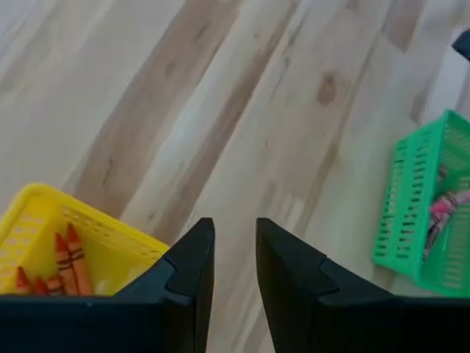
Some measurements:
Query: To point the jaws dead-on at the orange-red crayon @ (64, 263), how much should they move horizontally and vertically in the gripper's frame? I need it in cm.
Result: You'd move 10.5 centimetres to the left and 6.7 centimetres down.
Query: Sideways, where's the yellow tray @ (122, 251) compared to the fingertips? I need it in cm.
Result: 7.0 centimetres to the left, approximately.
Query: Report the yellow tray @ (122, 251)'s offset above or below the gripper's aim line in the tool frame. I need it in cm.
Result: The TCP, moving up or down in the gripper's own frame to center on the yellow tray @ (122, 251), needs to go 6.7 centimetres down.
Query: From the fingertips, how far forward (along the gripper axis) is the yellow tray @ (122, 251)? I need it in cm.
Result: Approx. 9.3 centimetres.
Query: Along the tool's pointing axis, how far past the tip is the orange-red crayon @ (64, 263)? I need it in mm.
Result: 79 millimetres forward.
